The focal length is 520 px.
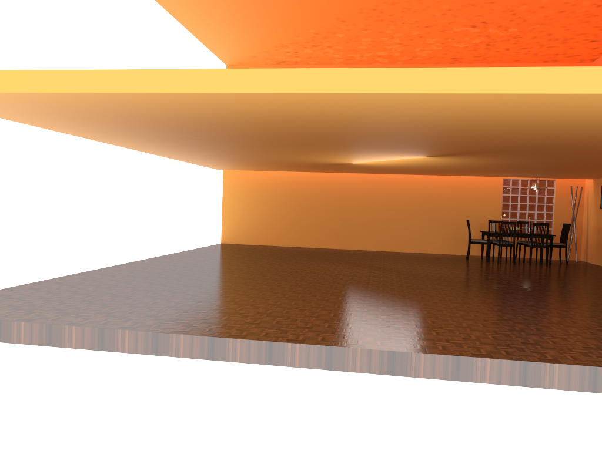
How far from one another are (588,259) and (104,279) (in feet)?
31.0

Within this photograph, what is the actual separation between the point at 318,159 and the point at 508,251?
5429mm

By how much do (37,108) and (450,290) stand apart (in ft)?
15.6

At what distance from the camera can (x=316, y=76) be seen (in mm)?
3516

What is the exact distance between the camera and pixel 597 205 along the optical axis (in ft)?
34.2

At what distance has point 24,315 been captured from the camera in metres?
4.17

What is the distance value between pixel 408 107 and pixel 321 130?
142cm

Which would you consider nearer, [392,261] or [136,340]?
[136,340]

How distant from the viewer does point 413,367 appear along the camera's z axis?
3474mm

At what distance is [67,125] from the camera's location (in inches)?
217

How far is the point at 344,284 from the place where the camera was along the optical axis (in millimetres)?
6452

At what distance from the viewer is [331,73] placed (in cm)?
350

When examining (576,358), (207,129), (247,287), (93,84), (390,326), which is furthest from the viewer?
(247,287)

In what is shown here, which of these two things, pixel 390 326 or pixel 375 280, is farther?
pixel 375 280

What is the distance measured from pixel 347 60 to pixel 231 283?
7099 mm

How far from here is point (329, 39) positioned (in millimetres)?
10082

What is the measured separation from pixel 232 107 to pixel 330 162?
4.85 m

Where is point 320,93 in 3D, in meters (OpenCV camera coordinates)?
(0.13, -0.89, 3.51)

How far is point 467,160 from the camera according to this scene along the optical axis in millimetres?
7642

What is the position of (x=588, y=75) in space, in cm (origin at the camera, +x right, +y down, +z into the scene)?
(179, -94, 325)

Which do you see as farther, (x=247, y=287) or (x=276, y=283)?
(x=276, y=283)

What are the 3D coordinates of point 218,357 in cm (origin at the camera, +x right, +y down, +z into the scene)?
(-58, 93, 369)

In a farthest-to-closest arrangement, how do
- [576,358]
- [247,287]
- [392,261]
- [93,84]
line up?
1. [392,261]
2. [247,287]
3. [93,84]
4. [576,358]
